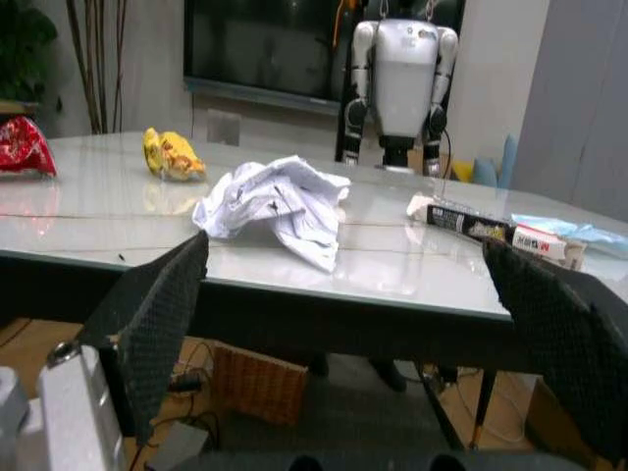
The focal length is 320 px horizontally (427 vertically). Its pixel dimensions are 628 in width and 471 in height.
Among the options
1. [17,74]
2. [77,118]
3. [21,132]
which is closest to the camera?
[21,132]

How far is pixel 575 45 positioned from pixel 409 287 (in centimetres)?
184.4

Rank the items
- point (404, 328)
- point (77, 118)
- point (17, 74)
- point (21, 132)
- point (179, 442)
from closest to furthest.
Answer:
point (404, 328), point (21, 132), point (179, 442), point (17, 74), point (77, 118)

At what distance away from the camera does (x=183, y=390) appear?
1.282m

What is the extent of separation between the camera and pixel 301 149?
257.6 cm

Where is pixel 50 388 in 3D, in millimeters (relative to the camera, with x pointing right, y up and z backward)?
(-51, -22, -61)

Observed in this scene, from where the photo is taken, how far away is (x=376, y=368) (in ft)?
4.563

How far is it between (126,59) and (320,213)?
8.968 feet

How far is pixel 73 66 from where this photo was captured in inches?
93.85

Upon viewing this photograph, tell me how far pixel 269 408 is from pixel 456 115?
90.90 inches

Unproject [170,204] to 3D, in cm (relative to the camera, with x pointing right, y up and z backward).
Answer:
(-16.6, 2.8, -36.9)

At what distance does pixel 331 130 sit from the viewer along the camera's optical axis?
257.6 cm

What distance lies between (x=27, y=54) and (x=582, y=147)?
131.32 inches

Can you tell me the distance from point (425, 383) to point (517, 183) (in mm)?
1107

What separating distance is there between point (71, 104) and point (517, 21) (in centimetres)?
350.6

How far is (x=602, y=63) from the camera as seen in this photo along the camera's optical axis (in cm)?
136.8

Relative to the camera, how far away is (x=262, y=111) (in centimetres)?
254.3

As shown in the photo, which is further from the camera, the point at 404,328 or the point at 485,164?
the point at 485,164

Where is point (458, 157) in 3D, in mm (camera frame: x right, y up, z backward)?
(1207, 485, -2594)

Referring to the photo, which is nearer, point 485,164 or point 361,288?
point 361,288

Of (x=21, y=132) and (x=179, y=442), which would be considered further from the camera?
(x=179, y=442)

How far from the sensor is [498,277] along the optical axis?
11.2 centimetres

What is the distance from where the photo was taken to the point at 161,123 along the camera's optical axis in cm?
249.8
